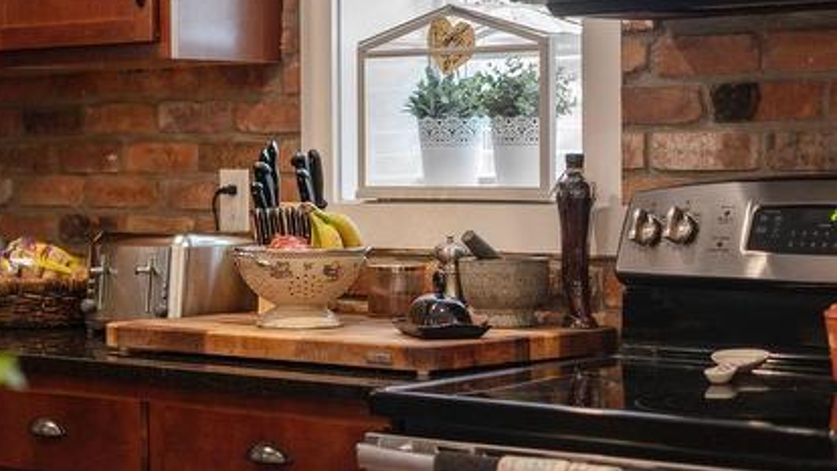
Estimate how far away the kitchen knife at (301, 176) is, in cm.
298.4
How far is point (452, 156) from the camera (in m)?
3.104
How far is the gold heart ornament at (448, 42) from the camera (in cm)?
309.4
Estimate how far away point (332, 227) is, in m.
2.920
